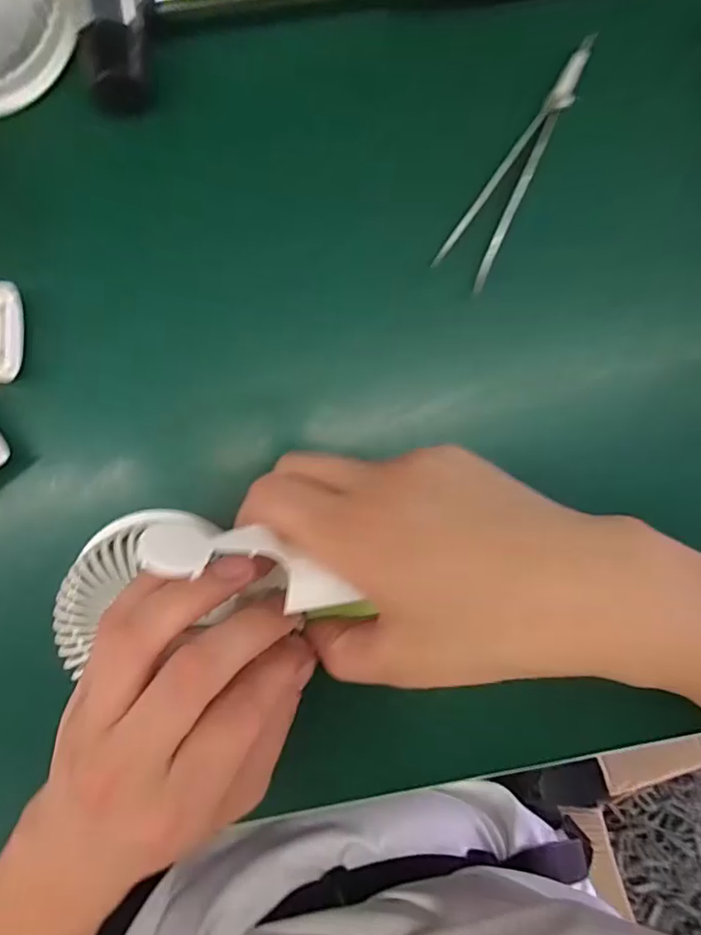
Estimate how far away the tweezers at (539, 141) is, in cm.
24.1
